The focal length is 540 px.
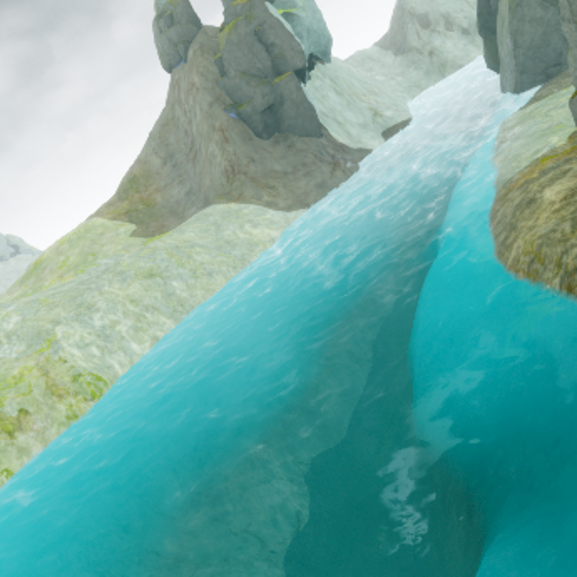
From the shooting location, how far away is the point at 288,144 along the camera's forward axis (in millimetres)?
41422

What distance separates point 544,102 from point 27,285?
117 ft

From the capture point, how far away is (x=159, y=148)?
48.2 metres

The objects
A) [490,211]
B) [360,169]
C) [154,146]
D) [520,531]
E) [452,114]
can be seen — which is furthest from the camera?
[452,114]

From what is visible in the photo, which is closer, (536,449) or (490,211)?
(536,449)

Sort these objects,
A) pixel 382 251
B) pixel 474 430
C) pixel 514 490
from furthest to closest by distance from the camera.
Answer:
pixel 382 251 > pixel 474 430 > pixel 514 490

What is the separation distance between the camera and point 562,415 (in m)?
11.7

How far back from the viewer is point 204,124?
1674 inches

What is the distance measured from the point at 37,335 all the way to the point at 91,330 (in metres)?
3.03

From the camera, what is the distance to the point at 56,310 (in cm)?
2837

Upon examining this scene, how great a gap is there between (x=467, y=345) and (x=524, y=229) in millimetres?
3470

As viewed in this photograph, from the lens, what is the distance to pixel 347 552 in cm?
1967

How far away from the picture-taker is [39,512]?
1897 cm

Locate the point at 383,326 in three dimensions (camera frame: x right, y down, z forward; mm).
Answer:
(5044, 2188, 29372)

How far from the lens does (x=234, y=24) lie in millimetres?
39697

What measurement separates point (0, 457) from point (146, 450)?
5.98m

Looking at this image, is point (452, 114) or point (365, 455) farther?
point (452, 114)

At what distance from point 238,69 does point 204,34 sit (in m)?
7.05

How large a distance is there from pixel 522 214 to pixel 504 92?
24.3 m

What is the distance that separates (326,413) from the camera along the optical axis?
23.7 meters

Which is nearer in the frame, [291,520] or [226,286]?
[291,520]

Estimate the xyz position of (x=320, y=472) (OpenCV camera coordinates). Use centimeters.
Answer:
(127, 782, 2225)

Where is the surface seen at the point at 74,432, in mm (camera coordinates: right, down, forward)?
(-9242, 6213, 21981)
